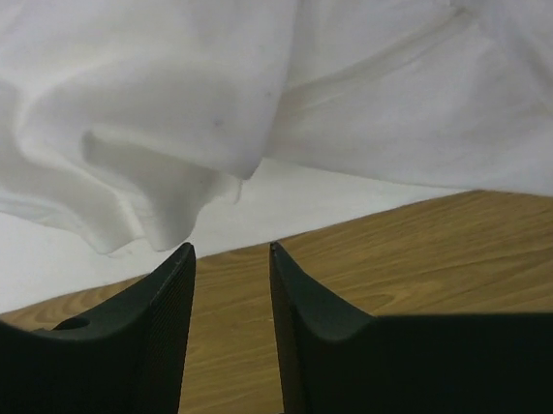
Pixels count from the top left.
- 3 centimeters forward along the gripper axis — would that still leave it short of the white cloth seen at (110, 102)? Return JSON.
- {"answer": true}
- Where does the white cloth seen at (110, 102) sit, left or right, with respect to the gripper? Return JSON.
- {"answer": "left"}
